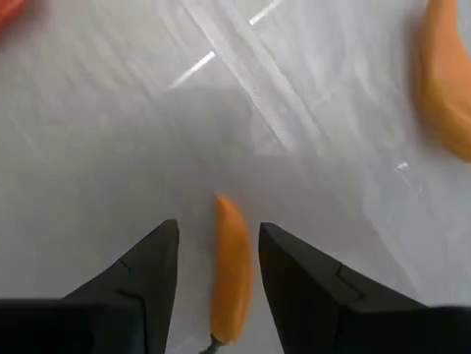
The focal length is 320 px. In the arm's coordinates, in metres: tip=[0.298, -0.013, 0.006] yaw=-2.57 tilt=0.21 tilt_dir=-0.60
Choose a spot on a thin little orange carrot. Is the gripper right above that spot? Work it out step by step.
Thin little orange carrot: at (230, 267)
Going straight down, the gripper lands at: (221, 229)
Offset right in the image ≈ 0.004 m
Offset up in the image ≈ -0.013 m
Image right, in the arm's axes = (cos(yaw), sin(yaw)) = (cos(-2.57), sin(-2.57)) = (-0.841, -0.541)
Image up, in the arm's axes = (-sin(yaw), cos(yaw)) = (0.541, -0.841)
Move = offset right × image right + offset up × image up = 0.004 × (-0.841, -0.541) + (-0.013) × (0.541, -0.841) = (-0.010, 0.009) m
New position = tip + move = (0.298, -0.013) + (-0.010, 0.009) = (0.288, -0.004) m
Distance to move = √((-0.010)² + 0.009²) = 0.013 m
Lined up (within 0.02 m)? 0.013 < 0.02, so yes
